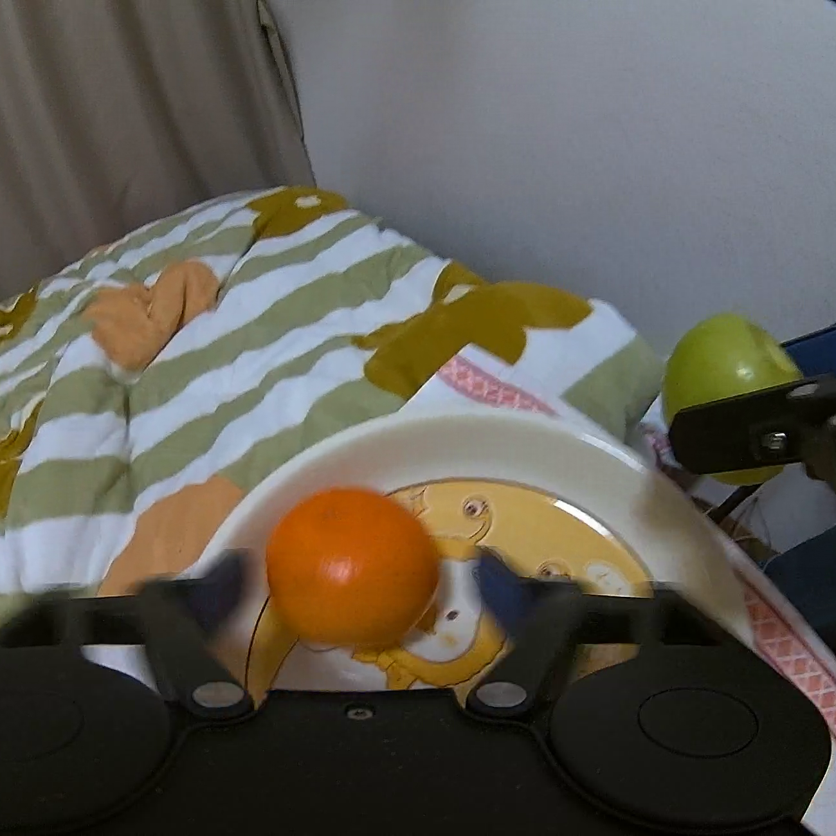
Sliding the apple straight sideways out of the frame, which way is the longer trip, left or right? Left.
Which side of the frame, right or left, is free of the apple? Left.
